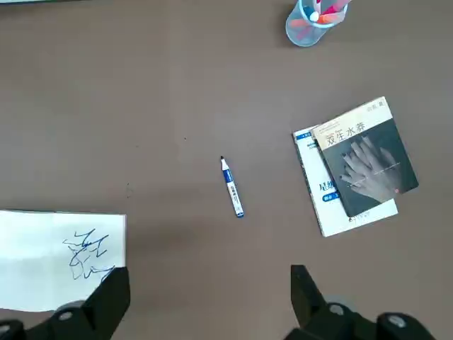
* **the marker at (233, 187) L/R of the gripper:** Right
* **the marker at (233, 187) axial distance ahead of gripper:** 42.5 cm
